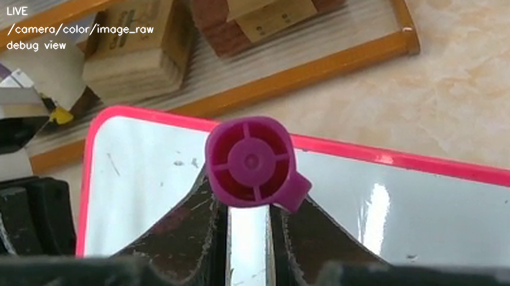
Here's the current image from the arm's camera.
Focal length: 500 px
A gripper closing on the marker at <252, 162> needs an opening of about 1.7 cm.
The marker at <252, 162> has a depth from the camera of 9.5 cm.
